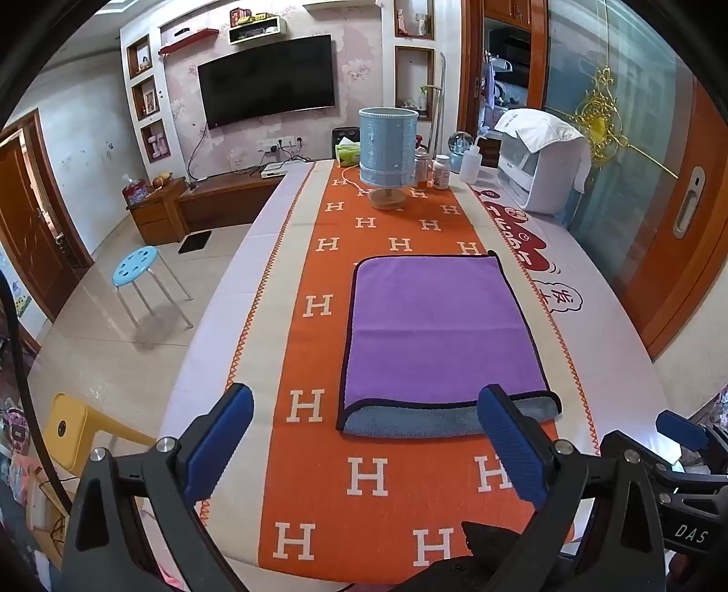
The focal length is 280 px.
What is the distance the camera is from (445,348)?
386mm

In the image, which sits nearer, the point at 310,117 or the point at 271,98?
the point at 271,98

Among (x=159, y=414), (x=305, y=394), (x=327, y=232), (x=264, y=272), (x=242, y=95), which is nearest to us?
(x=305, y=394)

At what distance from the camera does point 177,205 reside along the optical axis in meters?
1.93

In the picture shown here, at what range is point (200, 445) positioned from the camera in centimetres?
6.8

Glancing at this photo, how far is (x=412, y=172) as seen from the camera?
1.995 feet

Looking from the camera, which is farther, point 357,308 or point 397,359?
point 357,308

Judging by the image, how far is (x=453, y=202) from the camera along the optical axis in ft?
2.32

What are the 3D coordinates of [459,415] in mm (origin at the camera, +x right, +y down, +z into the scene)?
(118, 129, 310)

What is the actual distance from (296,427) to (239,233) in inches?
82.14

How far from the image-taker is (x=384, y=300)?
0.45 metres

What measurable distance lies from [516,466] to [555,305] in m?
0.49

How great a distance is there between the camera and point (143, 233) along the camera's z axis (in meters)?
1.95

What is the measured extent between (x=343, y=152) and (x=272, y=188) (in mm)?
1251

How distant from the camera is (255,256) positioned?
557 millimetres

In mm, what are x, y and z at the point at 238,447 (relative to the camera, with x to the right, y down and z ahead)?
(-154, 173, 293)

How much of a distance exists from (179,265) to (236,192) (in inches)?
28.31
